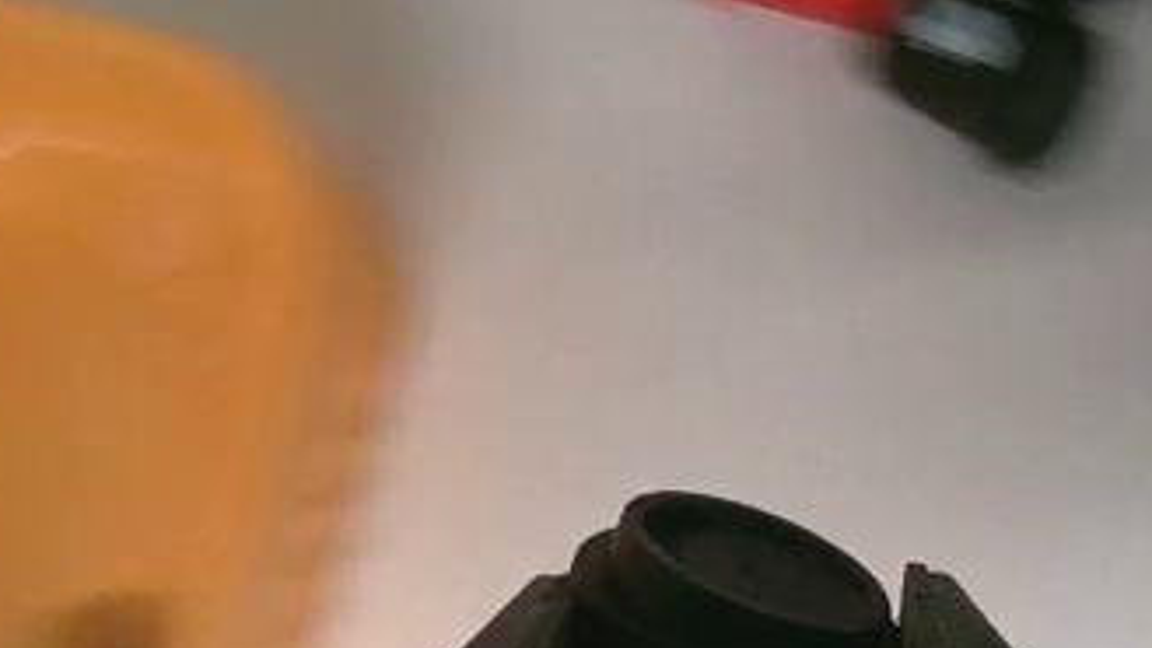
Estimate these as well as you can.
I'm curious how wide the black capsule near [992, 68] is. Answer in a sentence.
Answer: To grasp the black capsule near [992, 68], the gripper must open about 2.7 cm.
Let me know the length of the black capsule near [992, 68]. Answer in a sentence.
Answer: The true length of the black capsule near [992, 68], not its pixel size, is 4.0 cm.
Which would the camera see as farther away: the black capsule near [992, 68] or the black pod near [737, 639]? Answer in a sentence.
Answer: Of the black capsule near [992, 68] and the black pod near [737, 639], the one with the larger depth is the black capsule.
